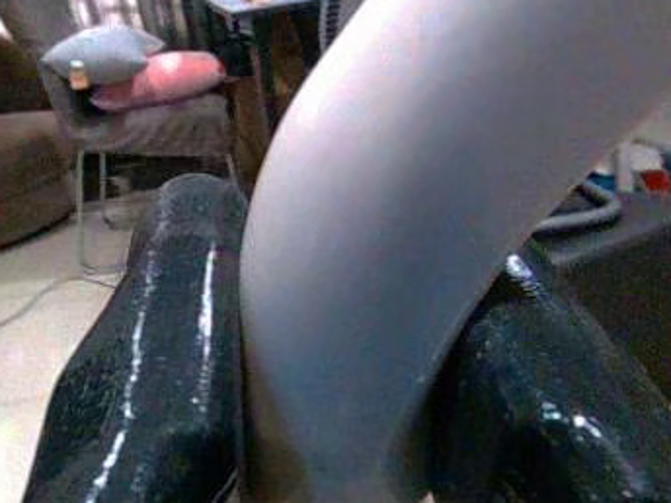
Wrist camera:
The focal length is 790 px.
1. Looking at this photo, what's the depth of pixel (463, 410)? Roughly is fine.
It's roughly 0.07 m from the lens.
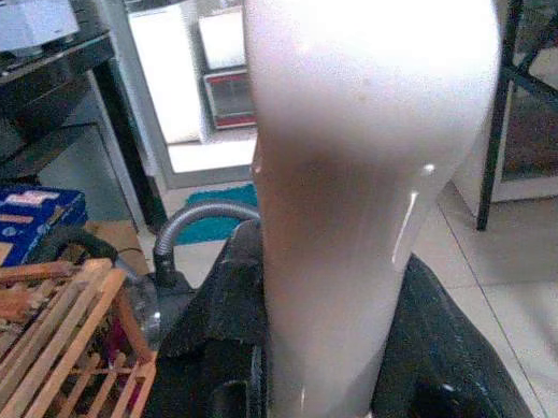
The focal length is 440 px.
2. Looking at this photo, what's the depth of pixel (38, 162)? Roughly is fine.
It's roughly 1.13 m from the lens.
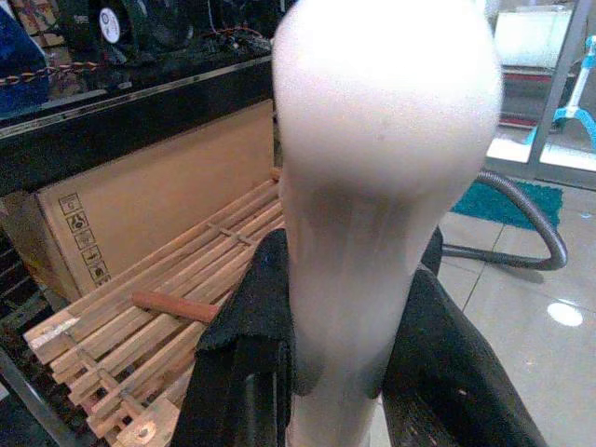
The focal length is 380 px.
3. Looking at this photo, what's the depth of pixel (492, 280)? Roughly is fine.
It's roughly 1.16 m from the lens.
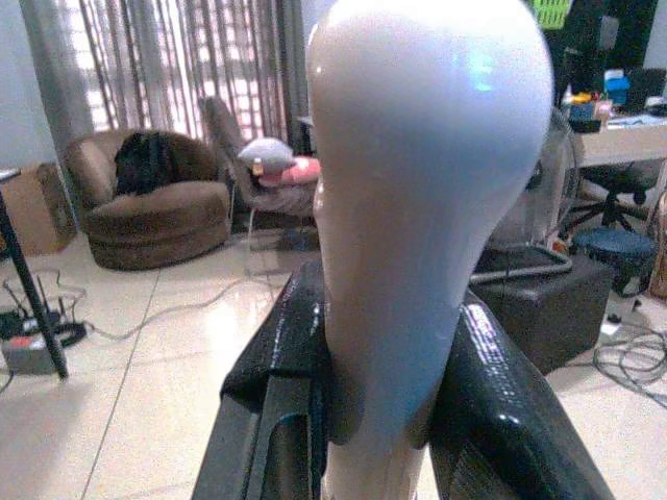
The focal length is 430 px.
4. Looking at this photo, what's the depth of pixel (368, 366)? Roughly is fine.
It's roughly 0.06 m from the lens.
